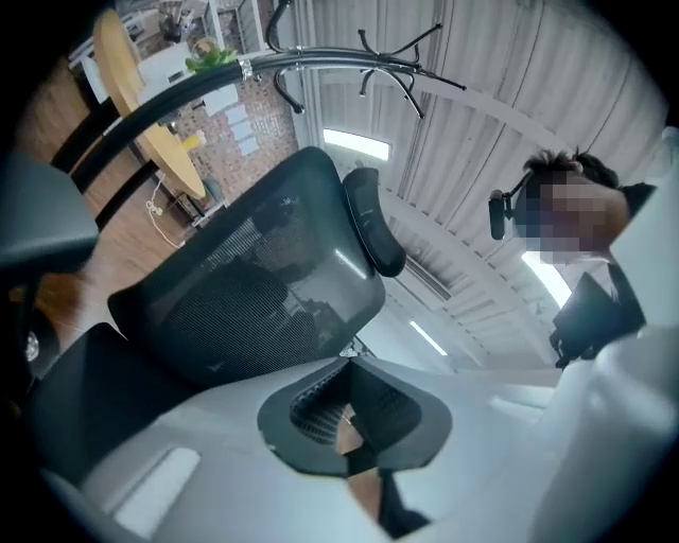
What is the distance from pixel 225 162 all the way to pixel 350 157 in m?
1.969

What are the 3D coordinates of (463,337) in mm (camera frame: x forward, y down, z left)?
(2762, 1339, -2484)

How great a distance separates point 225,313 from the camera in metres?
0.213

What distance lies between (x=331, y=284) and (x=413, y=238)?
2619 millimetres

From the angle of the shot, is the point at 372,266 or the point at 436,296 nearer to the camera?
the point at 372,266

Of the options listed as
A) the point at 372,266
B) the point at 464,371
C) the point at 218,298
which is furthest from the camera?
the point at 464,371

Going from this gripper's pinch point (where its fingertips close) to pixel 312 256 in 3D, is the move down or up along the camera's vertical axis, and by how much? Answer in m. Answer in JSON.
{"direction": "up", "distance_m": 0.090}

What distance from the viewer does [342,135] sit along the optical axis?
1597 millimetres

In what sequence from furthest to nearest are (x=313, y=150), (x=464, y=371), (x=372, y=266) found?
1. (x=464, y=371)
2. (x=372, y=266)
3. (x=313, y=150)

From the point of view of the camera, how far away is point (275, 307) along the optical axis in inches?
10.92

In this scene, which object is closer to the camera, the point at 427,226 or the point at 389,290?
the point at 427,226

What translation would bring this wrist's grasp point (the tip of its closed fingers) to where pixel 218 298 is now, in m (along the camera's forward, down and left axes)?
(0.094, -0.016, 0.198)

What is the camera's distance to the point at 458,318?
2808 mm

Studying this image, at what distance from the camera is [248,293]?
0.783 feet

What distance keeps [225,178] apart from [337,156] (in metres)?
1.909

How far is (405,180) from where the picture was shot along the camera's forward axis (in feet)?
6.630

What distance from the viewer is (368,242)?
43.3 centimetres

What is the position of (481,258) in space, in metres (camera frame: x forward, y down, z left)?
(1.805, -0.215, -1.886)

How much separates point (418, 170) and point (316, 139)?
1.751 meters

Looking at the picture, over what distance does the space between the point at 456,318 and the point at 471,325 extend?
13.20 inches

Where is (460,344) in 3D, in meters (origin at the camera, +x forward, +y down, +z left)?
(2.713, 1.453, -2.407)

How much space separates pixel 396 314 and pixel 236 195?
4.299 metres

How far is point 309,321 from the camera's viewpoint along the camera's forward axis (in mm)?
336

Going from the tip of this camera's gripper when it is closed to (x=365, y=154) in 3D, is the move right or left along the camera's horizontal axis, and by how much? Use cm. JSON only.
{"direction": "right", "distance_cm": 24.4}

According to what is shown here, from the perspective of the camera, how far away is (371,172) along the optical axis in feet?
1.158

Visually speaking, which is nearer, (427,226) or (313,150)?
(313,150)

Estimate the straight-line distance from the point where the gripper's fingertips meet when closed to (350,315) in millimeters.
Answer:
320
